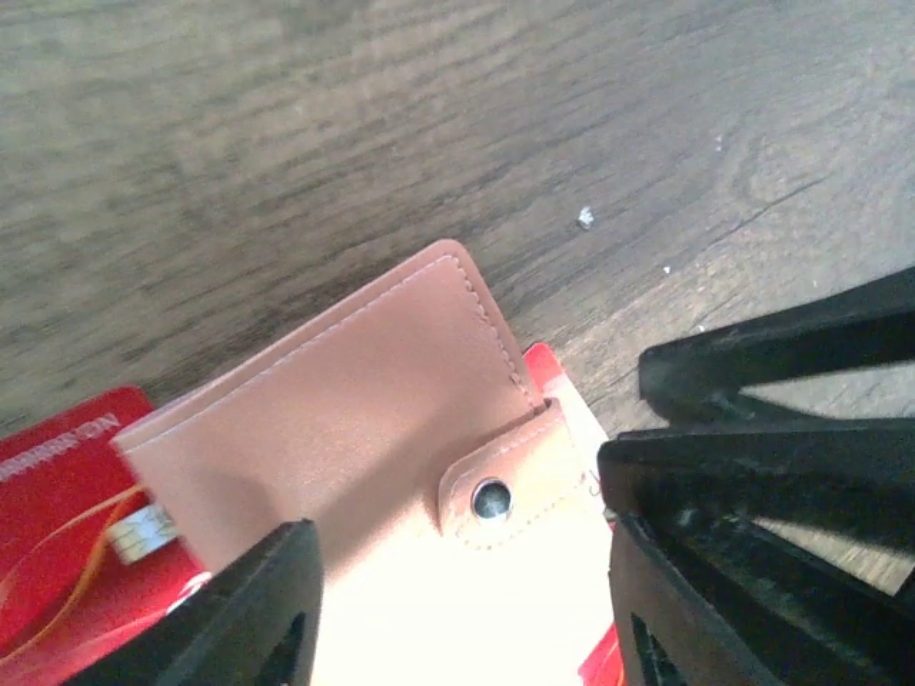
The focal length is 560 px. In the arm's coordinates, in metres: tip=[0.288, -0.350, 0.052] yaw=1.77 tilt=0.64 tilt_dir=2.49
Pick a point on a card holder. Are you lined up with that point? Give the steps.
Card holder: pixel (392, 425)
Spot straight below the gripper: (404, 508)
Offset right in the image ~ -0.003 m
Offset up in the image ~ 0.018 m
Image right, in the arm's axes = (cos(yaw), sin(yaw)) = (cos(1.77), sin(1.77)) = (-0.198, 0.980)
Image up, in the arm's axes = (-sin(yaw), cos(yaw)) = (-0.980, -0.198)
Move = offset right * image right + offset up * image up = -0.003 * (-0.198, 0.980) + 0.018 * (-0.980, -0.198) = (-0.017, -0.007) m
Goal = tip + move = (0.288, -0.350) + (-0.017, -0.007) = (0.271, -0.357) m
Length of the move = sqrt((-0.017)**2 + (-0.007)**2) = 0.018 m
Lined up (within 0.02 m)? 0.018 < 0.02, so yes
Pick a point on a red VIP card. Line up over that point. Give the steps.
Red VIP card: pixel (87, 578)
Spot straight below the gripper: (404, 508)
Offset right in the image ~ -0.058 m
Offset up in the image ~ -0.009 m
Image right, in the arm's axes = (cos(yaw), sin(yaw)) = (cos(1.77), sin(1.77)) = (-0.198, 0.980)
Image up, in the arm's axes = (-sin(yaw), cos(yaw)) = (-0.980, -0.198)
Move = offset right * image right + offset up * image up = -0.058 * (-0.198, 0.980) + (-0.009) * (-0.980, -0.198) = (0.020, -0.055) m
Goal = tip + move = (0.288, -0.350) + (0.020, -0.055) = (0.308, -0.405) m
Length of the move = sqrt(0.020**2 + (-0.055)**2) = 0.059 m
Lined up already (within 0.02 m)? 0.059 >= 0.02, so no
